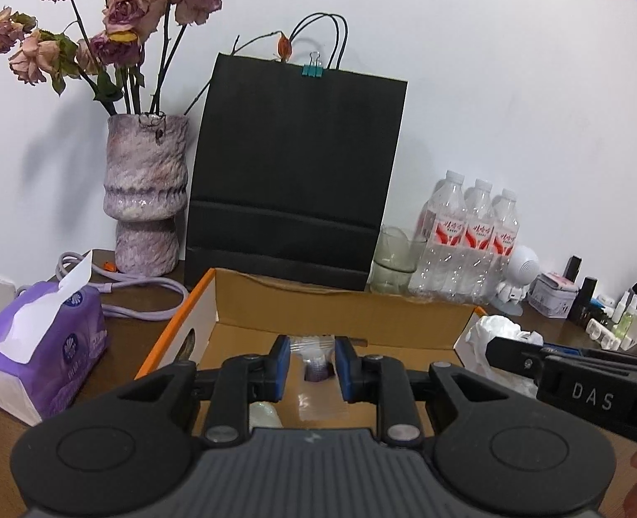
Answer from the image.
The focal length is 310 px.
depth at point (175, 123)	35.7 cm.
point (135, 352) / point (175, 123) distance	29.1 cm.
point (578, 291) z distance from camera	52.7 cm.
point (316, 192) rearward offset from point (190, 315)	13.0 cm.
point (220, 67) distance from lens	32.4 cm.
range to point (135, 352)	27.3 cm.
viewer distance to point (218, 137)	35.3 cm.
